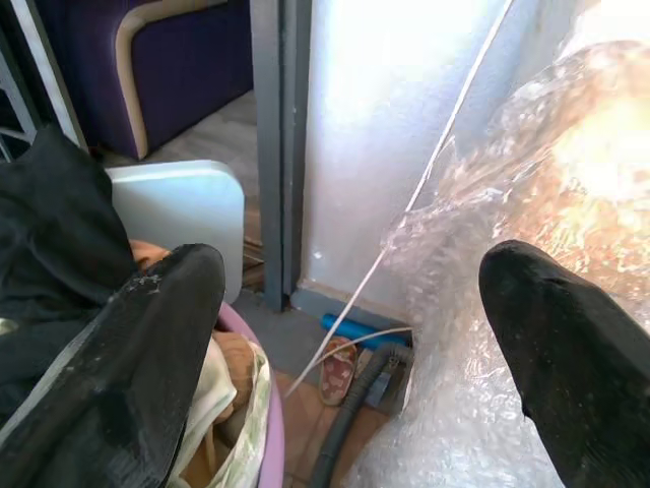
[request] I need to know which of the surface at <224, 351> and the surface at <542, 173> is farther from the camera.
[reply] The surface at <224, 351>.
[request] Could you tell me how far apart the surface at <542, 173> and the surface at <417, 390> really are?
[reply] Roughly 137 millimetres.
[request] Which has the larger depth value, the surface at <612, 62> or the surface at <262, 443>?
[reply] The surface at <262, 443>.
[request] Any idea how far the surface at <612, 62> is from the surface at <542, 170>?
[reply] Roughly 40 millimetres.
[request] Between the surface at <417, 390> and the surface at <542, 170>, which is nearer the lens?
[reply] The surface at <542, 170>.
[request] Next, the distance between the surface at <61, 119> and the surface at <262, 443>.
[reply] Roughly 1103 millimetres.
